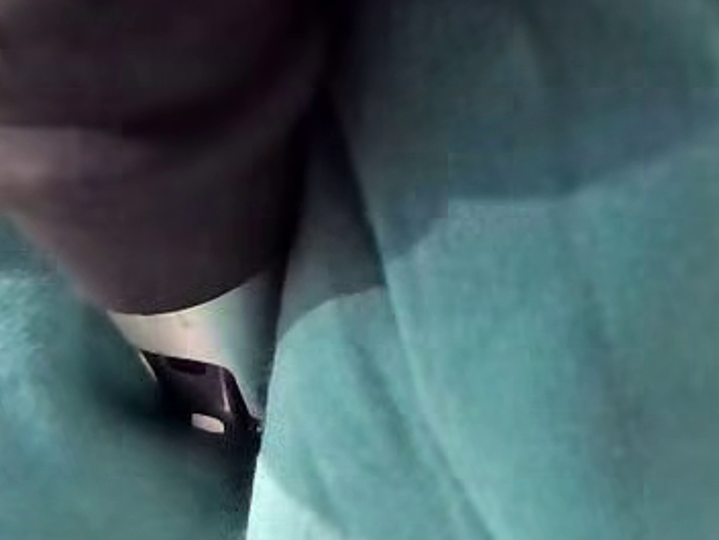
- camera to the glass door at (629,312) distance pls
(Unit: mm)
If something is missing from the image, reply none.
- none
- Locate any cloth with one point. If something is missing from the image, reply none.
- (650,208)
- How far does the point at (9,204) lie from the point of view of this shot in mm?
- 69 millimetres
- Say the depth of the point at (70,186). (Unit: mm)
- 66 millimetres
